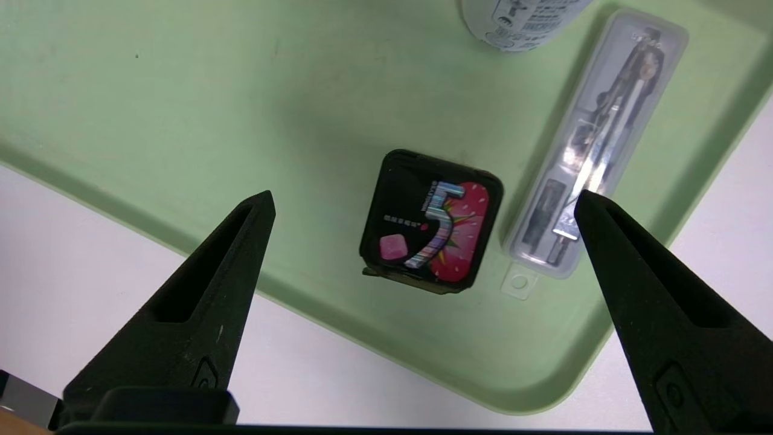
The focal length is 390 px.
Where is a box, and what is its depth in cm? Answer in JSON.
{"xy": [432, 220], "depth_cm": 12.9}
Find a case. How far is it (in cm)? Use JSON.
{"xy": [595, 141], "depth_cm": 18.3}
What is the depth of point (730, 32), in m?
0.180
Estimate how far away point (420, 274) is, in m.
0.133
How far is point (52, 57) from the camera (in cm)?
21.6
